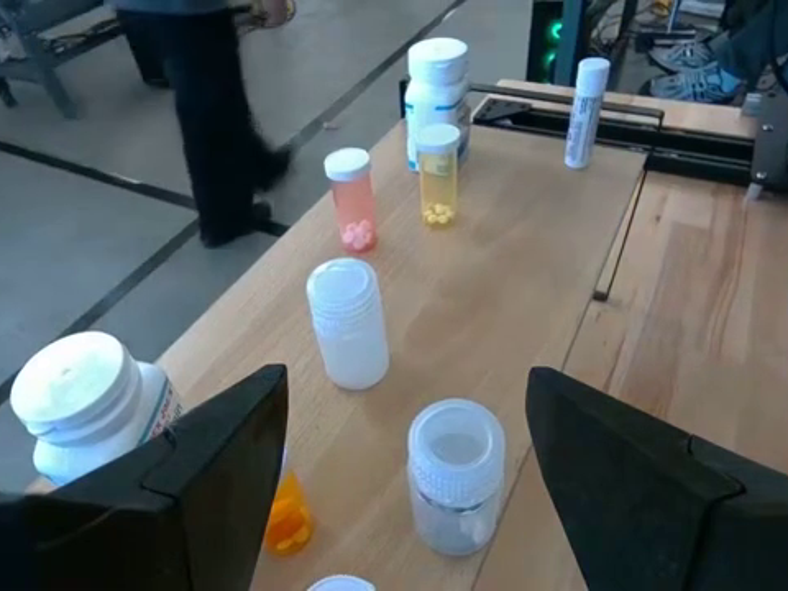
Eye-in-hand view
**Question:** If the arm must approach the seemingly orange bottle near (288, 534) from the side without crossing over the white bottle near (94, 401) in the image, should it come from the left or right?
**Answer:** right

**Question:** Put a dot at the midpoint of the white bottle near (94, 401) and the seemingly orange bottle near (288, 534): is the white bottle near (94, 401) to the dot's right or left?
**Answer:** left

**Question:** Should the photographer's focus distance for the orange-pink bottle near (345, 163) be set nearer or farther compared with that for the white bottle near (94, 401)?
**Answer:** farther

